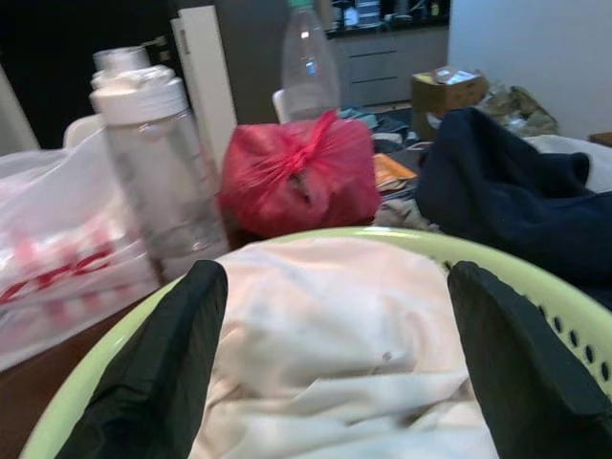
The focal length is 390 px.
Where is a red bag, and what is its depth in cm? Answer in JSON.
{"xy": [301, 176], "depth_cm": 36.2}
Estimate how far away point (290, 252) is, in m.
0.227
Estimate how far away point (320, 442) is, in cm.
13.4
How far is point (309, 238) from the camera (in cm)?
24.5
